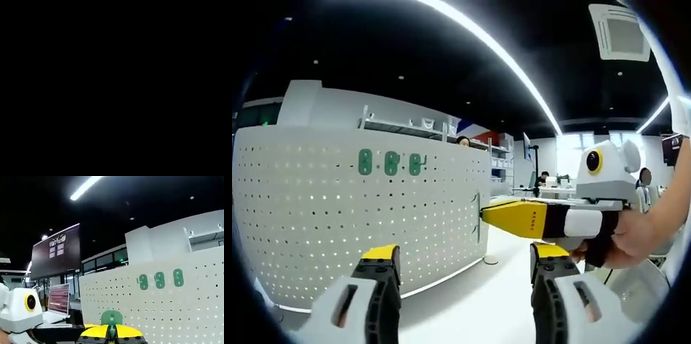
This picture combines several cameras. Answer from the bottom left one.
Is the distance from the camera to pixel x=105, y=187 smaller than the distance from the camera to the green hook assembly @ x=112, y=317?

no

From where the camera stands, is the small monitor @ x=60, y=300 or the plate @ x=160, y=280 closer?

The nearer one is the plate.

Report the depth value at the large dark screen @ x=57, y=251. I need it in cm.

About 76 centimeters.

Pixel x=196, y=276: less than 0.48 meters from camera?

yes

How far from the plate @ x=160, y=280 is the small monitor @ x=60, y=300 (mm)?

About 773 millimeters, straight-line.

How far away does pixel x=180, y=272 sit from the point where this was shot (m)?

Roughly 0.24 meters.

